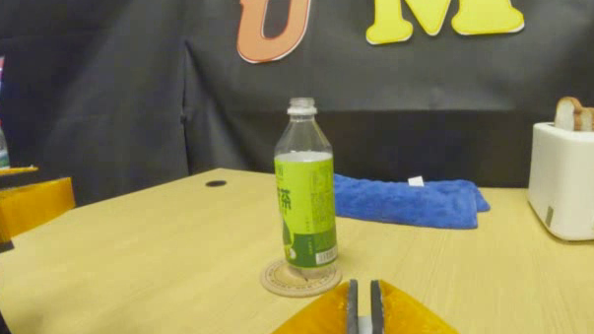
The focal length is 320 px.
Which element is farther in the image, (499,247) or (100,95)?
(100,95)

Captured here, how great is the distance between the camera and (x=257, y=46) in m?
1.00

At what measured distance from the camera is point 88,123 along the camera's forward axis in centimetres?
101.8

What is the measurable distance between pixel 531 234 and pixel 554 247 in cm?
5.4

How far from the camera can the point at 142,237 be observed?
0.49m

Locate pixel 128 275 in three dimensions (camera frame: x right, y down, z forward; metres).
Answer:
(-0.229, 0.155, 0.358)

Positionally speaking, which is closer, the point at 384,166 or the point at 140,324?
the point at 140,324

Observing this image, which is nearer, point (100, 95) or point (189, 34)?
point (100, 95)

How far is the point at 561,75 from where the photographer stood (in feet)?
1.47

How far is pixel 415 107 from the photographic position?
0.68m

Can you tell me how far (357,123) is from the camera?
2.571 ft

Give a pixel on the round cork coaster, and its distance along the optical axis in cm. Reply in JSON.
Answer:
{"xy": [297, 284], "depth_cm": 32.4}

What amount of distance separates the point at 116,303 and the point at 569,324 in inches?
17.57

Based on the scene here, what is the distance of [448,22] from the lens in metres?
0.59

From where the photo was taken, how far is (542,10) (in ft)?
1.43

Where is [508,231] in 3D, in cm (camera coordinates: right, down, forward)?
(29.8, 10.6, 38.3)

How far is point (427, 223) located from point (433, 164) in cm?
27.2

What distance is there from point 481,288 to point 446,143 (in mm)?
456
